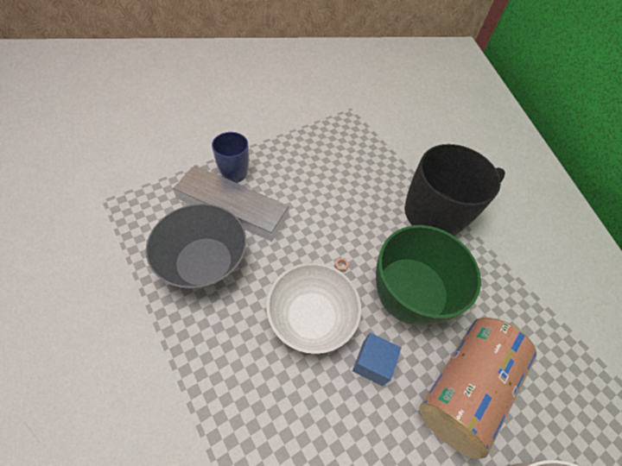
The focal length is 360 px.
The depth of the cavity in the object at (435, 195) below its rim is 0.08 m.
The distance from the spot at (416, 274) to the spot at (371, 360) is 0.14 m.
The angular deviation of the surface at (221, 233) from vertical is 26 deg.
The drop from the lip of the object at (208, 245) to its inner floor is 0.04 m.
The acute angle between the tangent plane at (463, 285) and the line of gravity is 11 deg.
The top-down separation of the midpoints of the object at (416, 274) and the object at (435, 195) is 0.13 m.
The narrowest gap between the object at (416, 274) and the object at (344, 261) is 0.04 m.
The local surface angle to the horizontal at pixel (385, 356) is 0 deg.
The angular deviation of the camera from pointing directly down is 33 deg.
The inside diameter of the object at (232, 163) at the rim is 0.04 m.
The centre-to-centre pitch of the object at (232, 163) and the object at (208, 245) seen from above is 0.15 m.
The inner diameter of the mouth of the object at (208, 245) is 0.11 m.
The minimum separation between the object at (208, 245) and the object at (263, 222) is 0.02 m.
